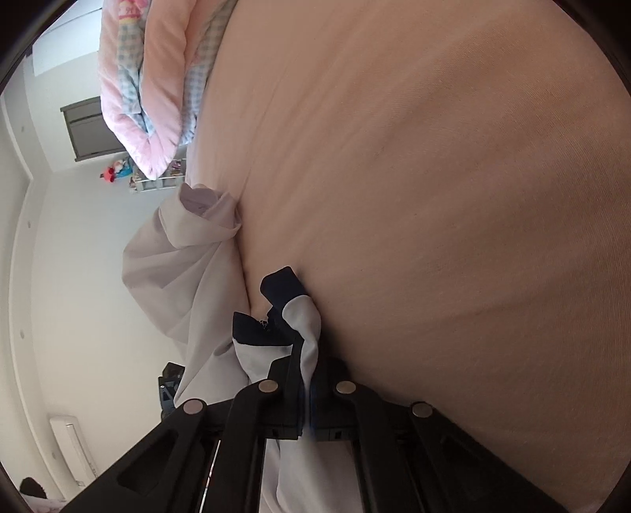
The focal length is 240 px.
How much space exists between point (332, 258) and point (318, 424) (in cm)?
6.2

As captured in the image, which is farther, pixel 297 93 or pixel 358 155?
pixel 297 93

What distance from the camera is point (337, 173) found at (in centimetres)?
8.6

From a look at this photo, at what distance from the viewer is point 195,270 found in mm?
194

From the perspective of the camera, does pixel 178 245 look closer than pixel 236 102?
Yes

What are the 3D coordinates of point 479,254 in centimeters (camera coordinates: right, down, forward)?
(3.6, -0.4, 4.4)

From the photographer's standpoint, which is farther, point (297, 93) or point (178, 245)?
point (178, 245)

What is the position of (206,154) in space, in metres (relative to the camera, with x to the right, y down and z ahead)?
(-0.215, -0.235, 0.407)

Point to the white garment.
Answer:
(303, 331)

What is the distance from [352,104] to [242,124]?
16.3cm

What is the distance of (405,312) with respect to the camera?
6.9cm

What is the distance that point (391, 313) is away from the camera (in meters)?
0.074

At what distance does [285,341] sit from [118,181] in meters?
3.128

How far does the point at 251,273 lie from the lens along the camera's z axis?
20.2 cm

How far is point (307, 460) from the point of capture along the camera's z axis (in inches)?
3.19

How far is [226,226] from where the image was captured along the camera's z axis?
0.198 m

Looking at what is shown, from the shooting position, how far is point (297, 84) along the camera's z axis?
99mm

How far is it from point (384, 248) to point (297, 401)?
5.8cm
